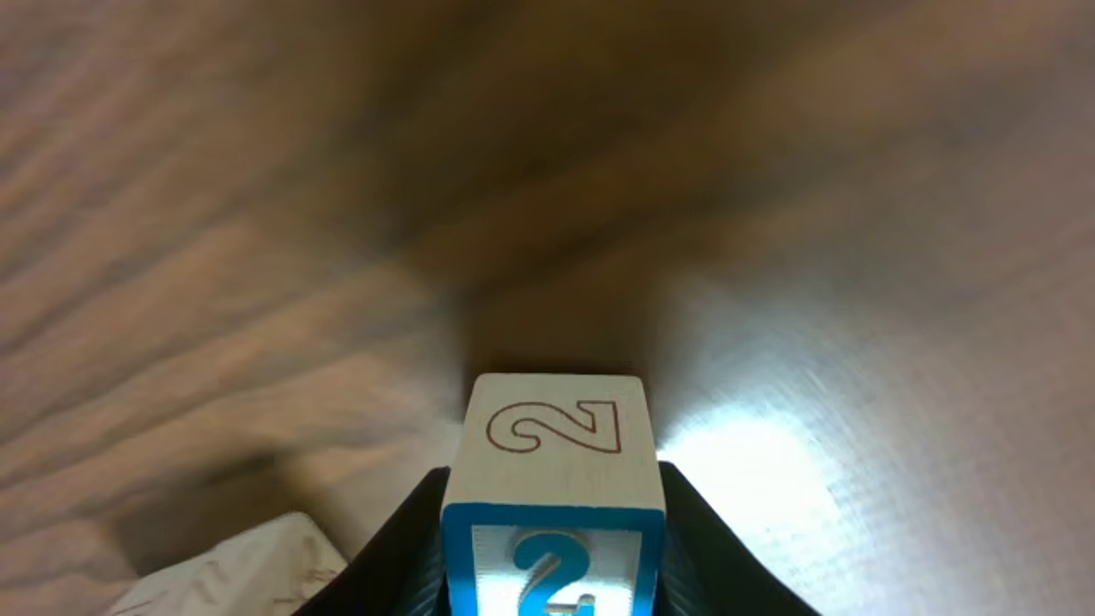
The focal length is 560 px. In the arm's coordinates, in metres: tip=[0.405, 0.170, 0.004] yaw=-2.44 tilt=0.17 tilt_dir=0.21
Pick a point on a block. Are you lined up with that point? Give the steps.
Block: at (553, 514)
Where the gripper would land: (540, 509)
Gap right in the image ≈ 0.004 m
Gap up in the image ≈ 0.015 m
Image right, in the arm's axes = (cos(yaw), sin(yaw)) = (cos(-2.44), sin(-2.44)) = (-0.764, -0.645)
Image up, in the arm's axes = (-sin(yaw), cos(yaw)) = (0.645, -0.764)
Move = gap right × image right + gap up × image up = 0.004 × (-0.764, -0.645) + 0.015 × (0.645, -0.764) = (0.007, -0.014) m
Goal = tip + move = (0.405, 0.170) + (0.007, -0.014) = (0.412, 0.156) m
Length of the move = √(0.007² + (-0.014)²) = 0.016 m
Lined up (within 0.02 m)? 0.016 < 0.02, so yes
